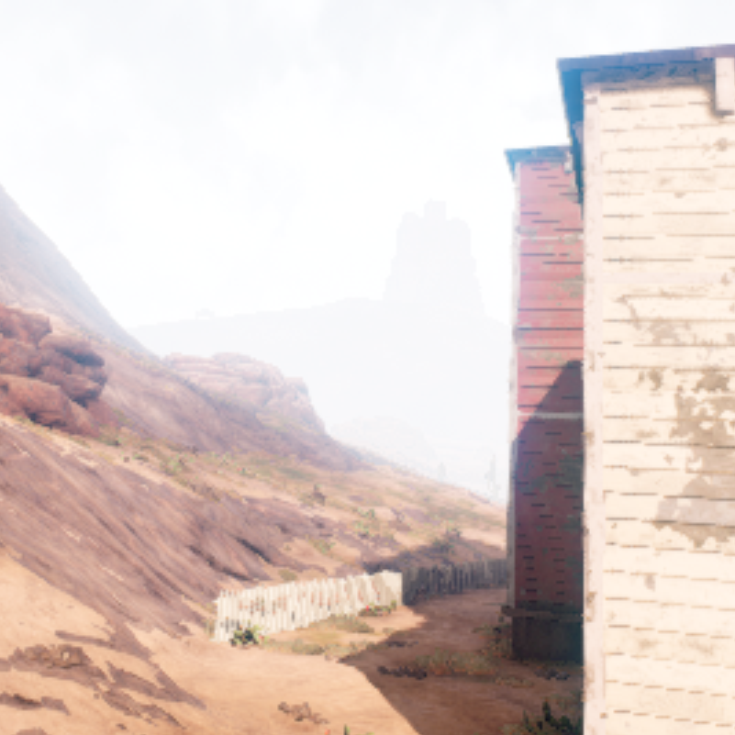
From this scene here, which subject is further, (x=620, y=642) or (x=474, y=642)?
(x=474, y=642)

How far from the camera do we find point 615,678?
7.60 metres

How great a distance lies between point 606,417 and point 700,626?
1.79 meters

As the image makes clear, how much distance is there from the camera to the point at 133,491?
2539 cm

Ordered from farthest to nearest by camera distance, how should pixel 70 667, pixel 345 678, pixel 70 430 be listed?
1. pixel 70 430
2. pixel 345 678
3. pixel 70 667

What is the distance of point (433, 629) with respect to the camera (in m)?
23.0

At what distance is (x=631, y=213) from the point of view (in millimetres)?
8114

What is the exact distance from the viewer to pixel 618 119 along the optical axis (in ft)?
27.2

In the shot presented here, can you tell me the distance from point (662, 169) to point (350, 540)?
29643 millimetres

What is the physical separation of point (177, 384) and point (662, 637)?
53253 mm

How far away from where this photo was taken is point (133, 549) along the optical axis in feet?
68.0

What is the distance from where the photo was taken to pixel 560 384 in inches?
765

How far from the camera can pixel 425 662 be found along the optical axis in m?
17.5

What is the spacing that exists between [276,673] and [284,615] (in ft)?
16.0

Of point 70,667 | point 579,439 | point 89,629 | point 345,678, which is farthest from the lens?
point 579,439

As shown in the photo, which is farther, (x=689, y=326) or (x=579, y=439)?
(x=579, y=439)

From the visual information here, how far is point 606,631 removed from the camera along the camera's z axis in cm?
768

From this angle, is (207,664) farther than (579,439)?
No

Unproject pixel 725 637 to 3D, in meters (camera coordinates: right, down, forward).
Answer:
(2.84, 2.10, 7.43)

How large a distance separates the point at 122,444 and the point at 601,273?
90.0 ft

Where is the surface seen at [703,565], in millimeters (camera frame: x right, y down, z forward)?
(2734, 1570, 7548)

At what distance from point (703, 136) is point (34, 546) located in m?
12.9

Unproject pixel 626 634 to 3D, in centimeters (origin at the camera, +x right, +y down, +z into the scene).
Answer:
(211, 214, 763)
